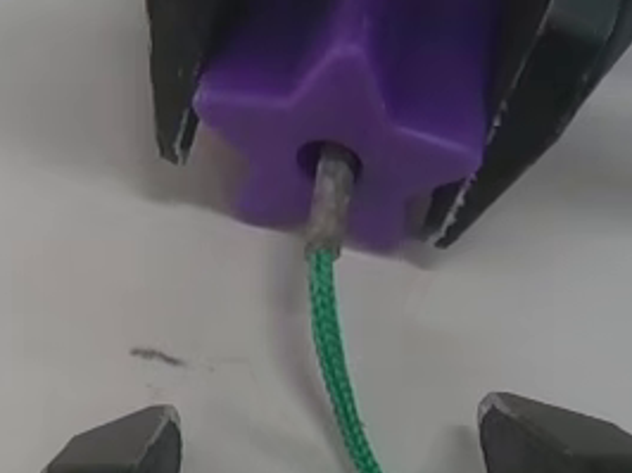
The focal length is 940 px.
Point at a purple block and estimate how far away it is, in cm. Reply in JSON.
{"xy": [357, 46], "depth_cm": 9.1}
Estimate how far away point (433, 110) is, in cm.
9.8
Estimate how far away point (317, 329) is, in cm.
10.8
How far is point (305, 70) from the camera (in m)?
0.095
